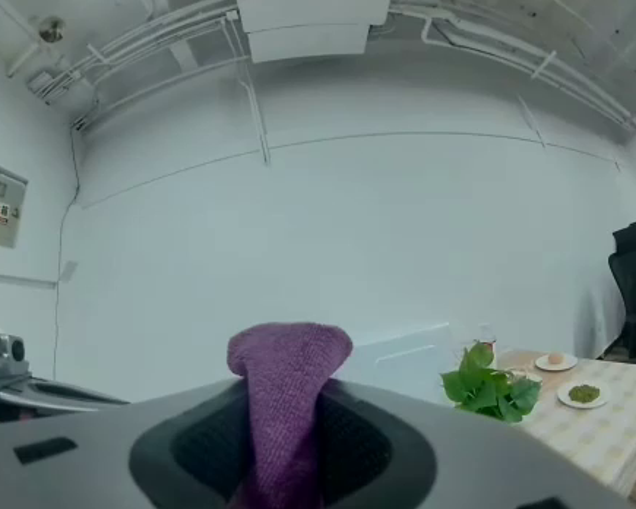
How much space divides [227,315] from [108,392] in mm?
1151

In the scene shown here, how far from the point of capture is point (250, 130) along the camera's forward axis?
1414mm

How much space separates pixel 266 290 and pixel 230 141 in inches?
42.42

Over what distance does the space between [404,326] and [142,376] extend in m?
1.663

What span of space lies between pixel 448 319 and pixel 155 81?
2.934m

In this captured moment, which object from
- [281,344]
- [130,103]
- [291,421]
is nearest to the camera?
[291,421]

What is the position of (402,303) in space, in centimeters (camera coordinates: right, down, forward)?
(48.6, 27.1, 121.6)

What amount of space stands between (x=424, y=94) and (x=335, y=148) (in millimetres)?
1026

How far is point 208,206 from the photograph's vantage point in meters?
1.295

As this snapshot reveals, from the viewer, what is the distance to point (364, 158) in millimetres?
1410

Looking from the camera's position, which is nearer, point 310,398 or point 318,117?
point 310,398

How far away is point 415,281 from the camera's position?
124.8cm

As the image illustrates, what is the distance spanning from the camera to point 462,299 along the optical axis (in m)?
1.239

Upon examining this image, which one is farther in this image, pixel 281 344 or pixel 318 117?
pixel 318 117

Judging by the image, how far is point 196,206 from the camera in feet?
4.243

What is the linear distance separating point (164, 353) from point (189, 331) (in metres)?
0.236

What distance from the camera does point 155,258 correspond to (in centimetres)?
120.9

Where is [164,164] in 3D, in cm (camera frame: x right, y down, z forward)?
(-111.3, -69.7, 135.0)

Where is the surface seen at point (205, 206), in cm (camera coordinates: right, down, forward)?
(-71.6, -31.8, 129.5)

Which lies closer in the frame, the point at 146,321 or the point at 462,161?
the point at 146,321

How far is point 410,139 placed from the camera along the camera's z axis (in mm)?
1467

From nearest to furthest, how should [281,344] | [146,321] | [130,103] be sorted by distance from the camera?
[281,344], [146,321], [130,103]

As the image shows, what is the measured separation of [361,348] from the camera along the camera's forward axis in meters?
0.456
